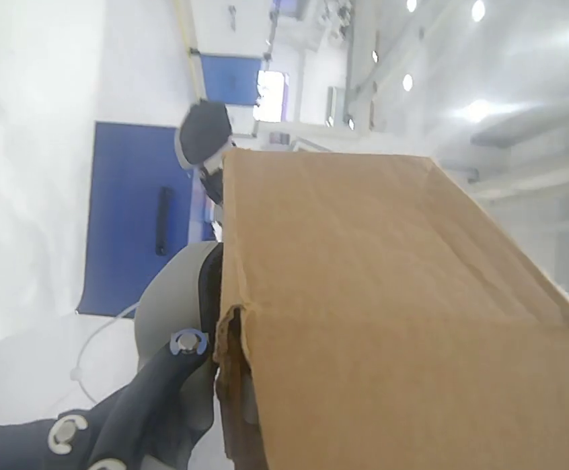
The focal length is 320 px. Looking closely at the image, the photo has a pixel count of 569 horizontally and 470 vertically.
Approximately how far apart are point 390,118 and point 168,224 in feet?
22.962

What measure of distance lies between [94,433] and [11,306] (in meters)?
0.412

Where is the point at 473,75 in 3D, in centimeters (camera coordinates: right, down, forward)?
(267.5, -225.7, 518.9)

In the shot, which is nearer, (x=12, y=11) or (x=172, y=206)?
(x=12, y=11)

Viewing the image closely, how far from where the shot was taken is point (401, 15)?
18.619ft

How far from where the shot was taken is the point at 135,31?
8.456 ft

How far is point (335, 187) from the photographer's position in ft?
0.371

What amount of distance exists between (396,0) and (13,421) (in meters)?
7.083

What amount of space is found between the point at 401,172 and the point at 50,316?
521 millimetres

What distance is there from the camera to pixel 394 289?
79 mm

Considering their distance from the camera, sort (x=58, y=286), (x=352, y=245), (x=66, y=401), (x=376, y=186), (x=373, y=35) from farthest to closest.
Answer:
1. (x=373, y=35)
2. (x=66, y=401)
3. (x=58, y=286)
4. (x=376, y=186)
5. (x=352, y=245)

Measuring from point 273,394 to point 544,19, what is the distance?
5.546m

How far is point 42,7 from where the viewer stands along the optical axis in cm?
38.6

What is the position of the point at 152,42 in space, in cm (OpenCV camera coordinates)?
(-123.5, -181.9, 302.9)

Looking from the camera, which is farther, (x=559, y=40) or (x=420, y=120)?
(x=420, y=120)

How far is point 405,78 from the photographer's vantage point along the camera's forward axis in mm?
6386

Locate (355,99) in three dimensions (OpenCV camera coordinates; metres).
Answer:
(1.347, -2.598, 6.839)

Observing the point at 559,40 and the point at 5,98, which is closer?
the point at 5,98

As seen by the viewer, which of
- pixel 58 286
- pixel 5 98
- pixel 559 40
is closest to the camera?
pixel 5 98

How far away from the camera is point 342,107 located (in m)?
7.086

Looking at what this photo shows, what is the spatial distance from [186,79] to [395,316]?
5.273 metres

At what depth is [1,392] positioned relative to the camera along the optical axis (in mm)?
1097

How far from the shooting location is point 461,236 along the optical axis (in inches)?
3.94
